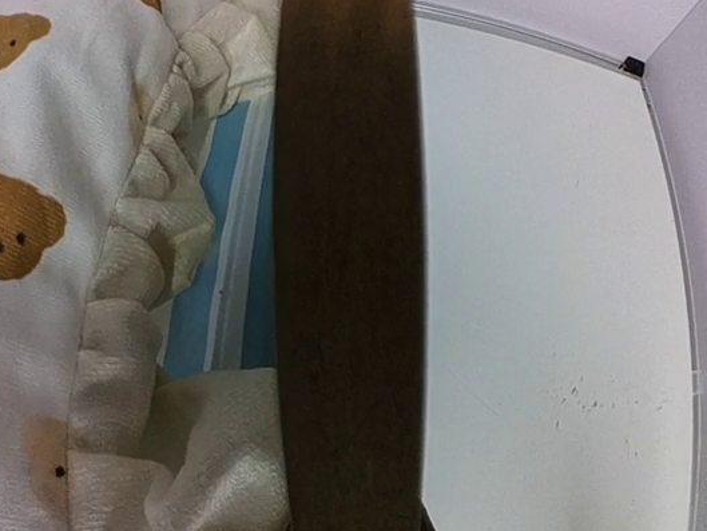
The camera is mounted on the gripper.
Query: Given 23 centimetres, is the pet bed located at (x=122, y=264) nearer the camera than that? Write 1 for yes and 0 for no.
Result: 1
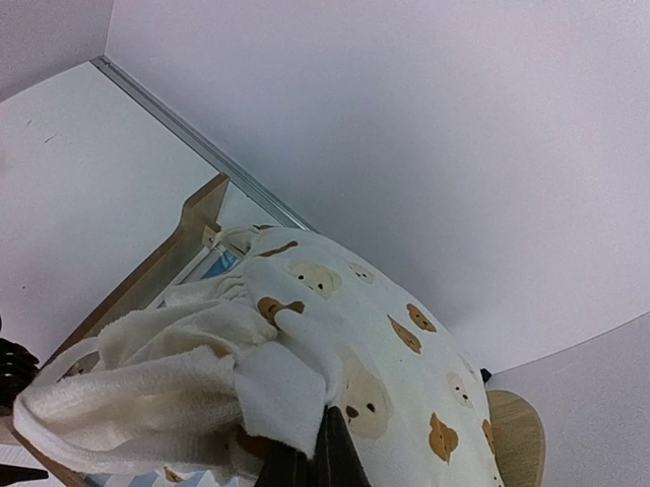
Query: Given 5 centimetres, is pixel (x=132, y=426) nearer the camera than that? Write 1 for yes and 0 for no.
Result: 0
